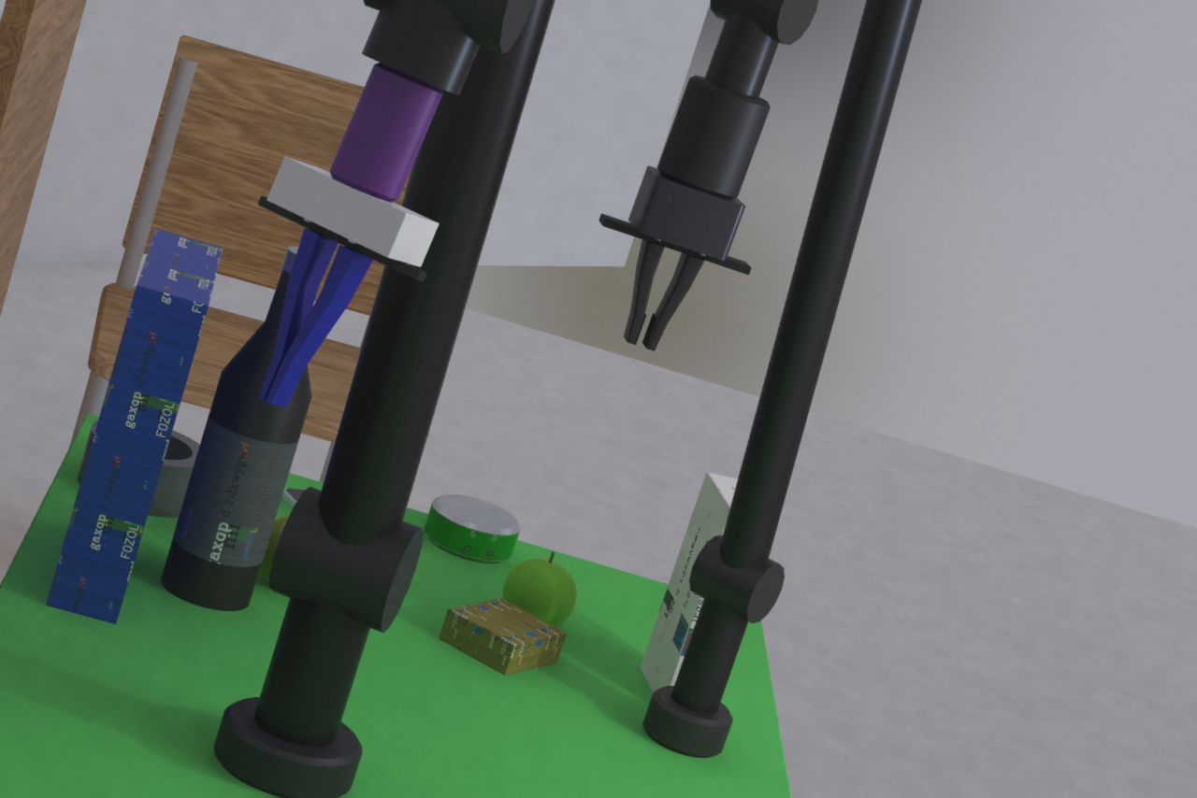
The distance from the camera to the bottle at x=237, y=476 is 8.6 ft.
Compared with the box at x=135, y=426, the can at x=471, y=529 is farther from the lens by 1.5 ft.
The z-distance from the camera to the spot at pixel x=226, y=753 is 7.7 ft.
Measured from the camera, the farther of the spot at pixel x=77, y=155 and the spot at pixel x=120, y=772 is the spot at pixel x=77, y=155.
The distance between the lens and the spot at pixel x=755, y=113 is 7.6 ft.
As the crow flies, the can at x=471, y=529 to the bottle at x=237, y=476 is 1.3 ft.
